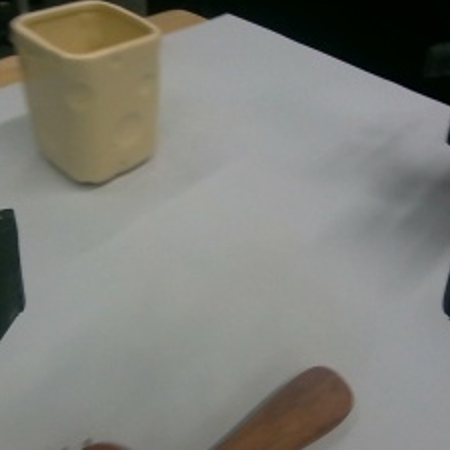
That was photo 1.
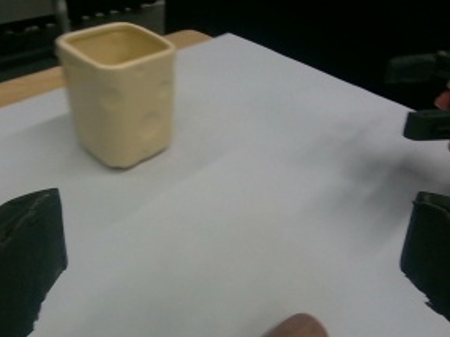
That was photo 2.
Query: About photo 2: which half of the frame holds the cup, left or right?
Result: left
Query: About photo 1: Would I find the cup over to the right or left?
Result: left
